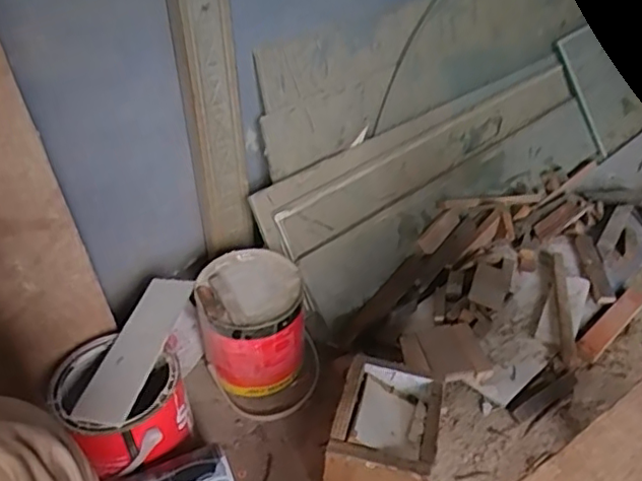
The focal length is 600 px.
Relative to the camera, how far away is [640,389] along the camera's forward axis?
1.207ft

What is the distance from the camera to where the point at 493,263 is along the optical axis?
107.3cm

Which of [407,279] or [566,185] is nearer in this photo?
[407,279]

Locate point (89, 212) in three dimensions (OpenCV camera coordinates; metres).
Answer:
(-0.313, -0.038, 0.817)

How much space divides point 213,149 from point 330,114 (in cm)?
22.9

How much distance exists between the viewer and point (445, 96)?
3.821ft

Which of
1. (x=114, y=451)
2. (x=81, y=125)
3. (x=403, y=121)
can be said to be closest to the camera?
(x=114, y=451)

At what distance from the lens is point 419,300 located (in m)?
1.016

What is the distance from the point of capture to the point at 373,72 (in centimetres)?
105.5

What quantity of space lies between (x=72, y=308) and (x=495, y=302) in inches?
25.68

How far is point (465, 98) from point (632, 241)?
41.8 centimetres

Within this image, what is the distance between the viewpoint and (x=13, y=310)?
2.323ft

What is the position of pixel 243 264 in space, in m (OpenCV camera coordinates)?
(-0.114, 0.035, 0.882)

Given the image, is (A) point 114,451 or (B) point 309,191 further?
(B) point 309,191

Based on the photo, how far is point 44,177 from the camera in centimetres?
68.3

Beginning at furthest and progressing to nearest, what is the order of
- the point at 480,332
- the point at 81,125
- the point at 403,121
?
the point at 403,121 → the point at 480,332 → the point at 81,125

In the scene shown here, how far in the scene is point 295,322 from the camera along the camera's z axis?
83.7cm

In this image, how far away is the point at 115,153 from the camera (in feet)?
2.696

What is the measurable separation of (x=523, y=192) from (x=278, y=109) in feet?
1.854

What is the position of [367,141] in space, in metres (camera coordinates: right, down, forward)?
(0.081, -0.173, 1.055)

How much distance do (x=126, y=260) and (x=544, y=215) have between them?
0.796 meters

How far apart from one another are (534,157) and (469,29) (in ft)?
1.022
